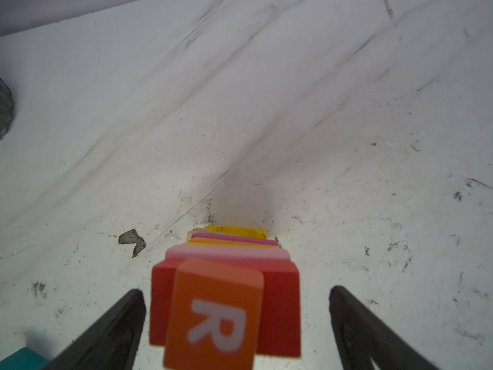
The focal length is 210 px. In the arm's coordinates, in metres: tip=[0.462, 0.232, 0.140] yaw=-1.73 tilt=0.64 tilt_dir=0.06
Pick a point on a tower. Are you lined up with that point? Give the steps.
Tower: pixel (281, 288)
Spot straight below the gripper: (231, 297)
Gap right in the picture ~ 0.022 m
Gap up in the picture ~ 0.010 m
Picture right, in the arm's axes = (cos(yaw), sin(yaw)) = (cos(-1.73), sin(-1.73)) = (-0.159, -0.987)
Picture up, in the arm's axes = (-sin(yaw), cos(yaw)) = (0.987, -0.159)
Move = gap right * picture right + gap up * picture up = 0.022 * (-0.159, -0.987) + 0.010 * (0.987, -0.159) = (0.006, -0.023) m
Target = tip + move = (0.462, 0.232) + (0.006, -0.023) = (0.468, 0.209) m
Distance to move = sqrt(0.006**2 + (-0.023)**2) = 0.024 m
Lined up (within 0.02 m)? 0.024 >= 0.02, so no
